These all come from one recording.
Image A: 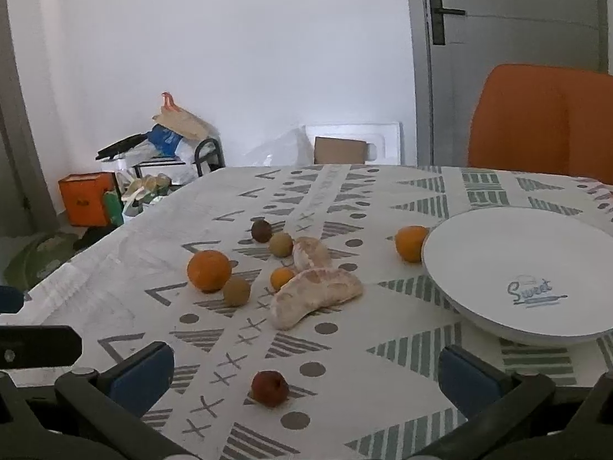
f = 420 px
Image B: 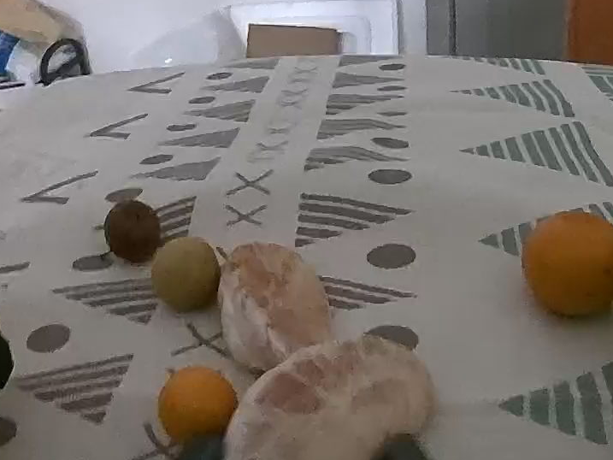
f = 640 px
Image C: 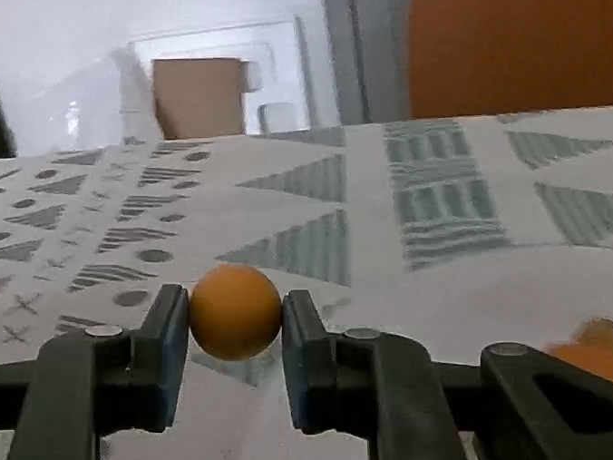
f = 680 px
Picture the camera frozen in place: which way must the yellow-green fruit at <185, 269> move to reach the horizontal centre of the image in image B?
Right.

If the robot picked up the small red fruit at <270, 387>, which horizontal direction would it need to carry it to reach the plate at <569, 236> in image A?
Right.

